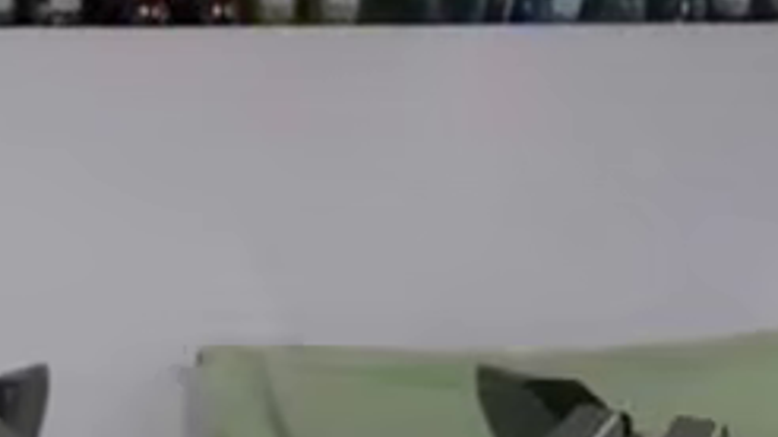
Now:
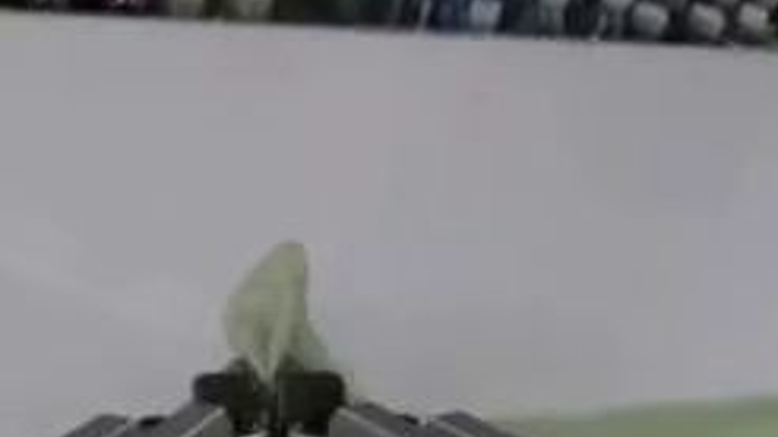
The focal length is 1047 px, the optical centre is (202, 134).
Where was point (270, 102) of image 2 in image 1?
[391, 93]
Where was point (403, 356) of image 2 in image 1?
[531, 298]
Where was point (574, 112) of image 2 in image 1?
[666, 88]
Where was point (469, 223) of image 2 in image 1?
[579, 188]
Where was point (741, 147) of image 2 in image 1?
out of view
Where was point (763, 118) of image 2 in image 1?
out of view
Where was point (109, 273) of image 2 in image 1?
[275, 240]
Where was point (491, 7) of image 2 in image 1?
out of view
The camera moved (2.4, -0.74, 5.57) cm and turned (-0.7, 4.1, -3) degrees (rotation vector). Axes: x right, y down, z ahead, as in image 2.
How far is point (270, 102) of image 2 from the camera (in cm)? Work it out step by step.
Same point in image 1: (391, 93)
Lens distortion: small
With the camera's turn undone = (391, 93) rotated by (0.7, -4.1, 3) degrees = (317, 89)
Shift in x = 317 - 270 = 47 px
Pixels from centre = 317 - 202 = 115 px
Depth = (focal length · move right - pixels from centre · move ahead) / shift = (1047 · 2.4 - 115 · 5.57) / 47 = (2512.8 - 640.55) / 47 = 1872.25 / 47 = 39.8 cm
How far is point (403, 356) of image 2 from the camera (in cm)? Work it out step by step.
Same point in image 1: (531, 298)
Lens distortion: small
With the camera's turn undone = (531, 298) rotated by (0.7, -4.1, 3) degrees = (441, 297)
Shift in y = 297 - 356 = -59 px
Pixels from centre = 297 - 134 = 163 px
Depth = (focal length · move down - pixels from centre · move ahead) / shift = (1047 · (-0.74) - 163 · 5.57) / (-59) = (-774.78 - 907.91) / (-59) = -1682.69 / (-59) = 28.5 cm
